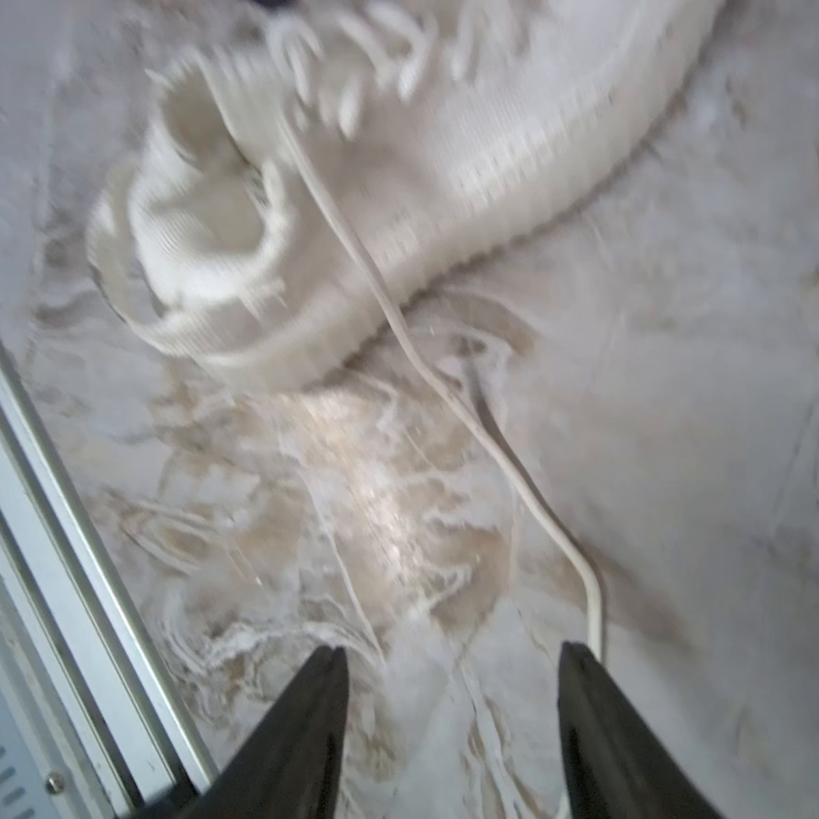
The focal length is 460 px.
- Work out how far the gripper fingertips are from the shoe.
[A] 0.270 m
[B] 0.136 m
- B
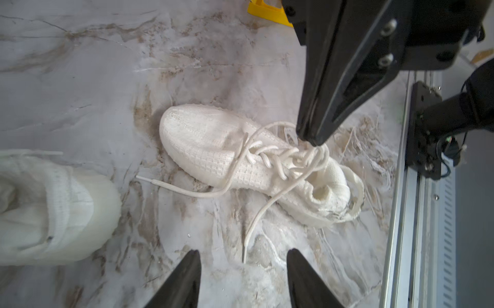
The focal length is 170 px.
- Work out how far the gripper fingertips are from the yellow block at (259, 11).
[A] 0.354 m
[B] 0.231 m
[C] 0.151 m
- A
